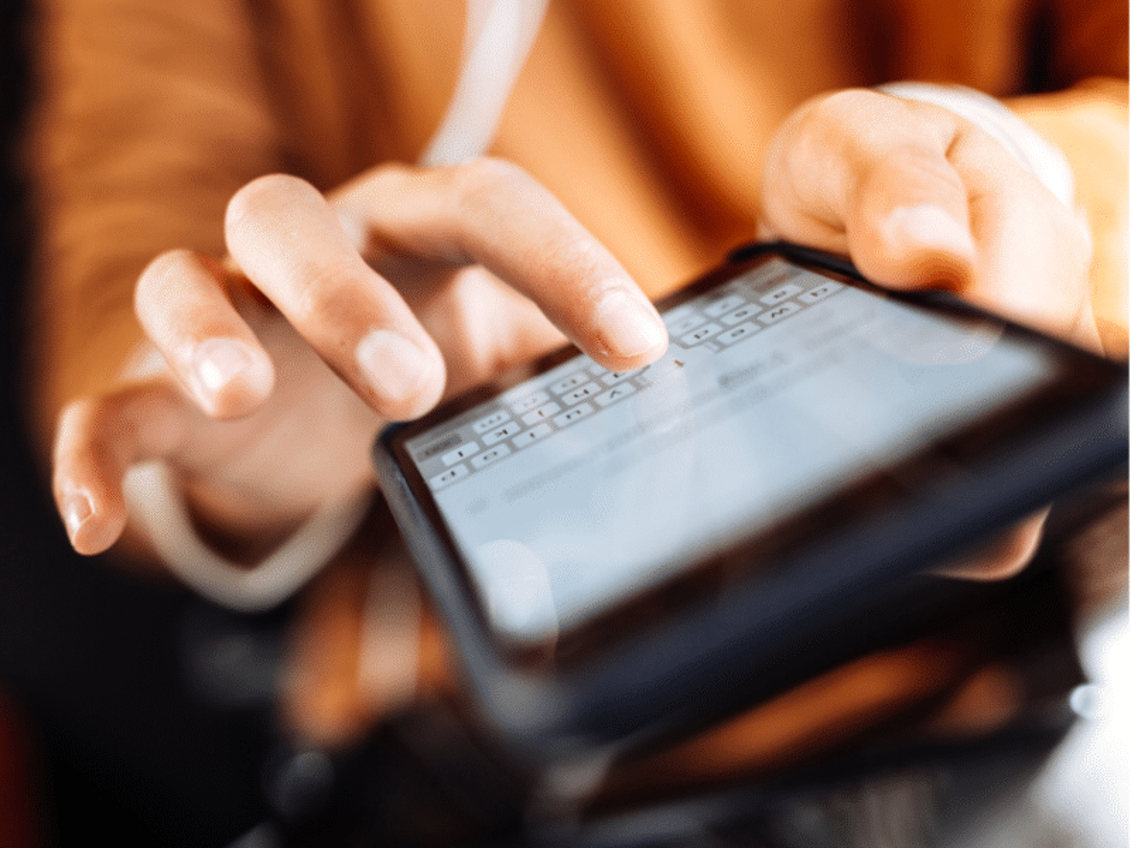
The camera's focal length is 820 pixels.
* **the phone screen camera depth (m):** 0.162
